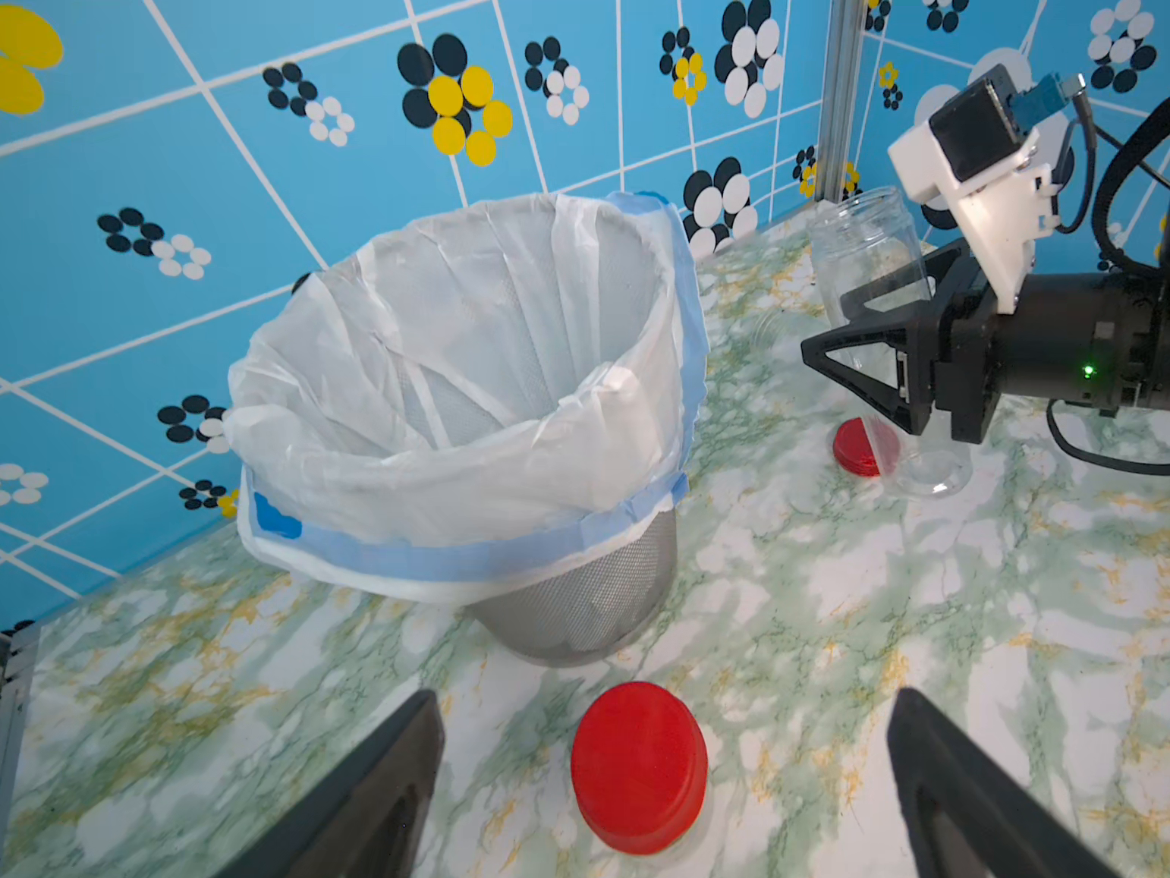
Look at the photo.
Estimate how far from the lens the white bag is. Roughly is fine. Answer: 43 centimeters
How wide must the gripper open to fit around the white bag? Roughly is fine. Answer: 26 centimeters
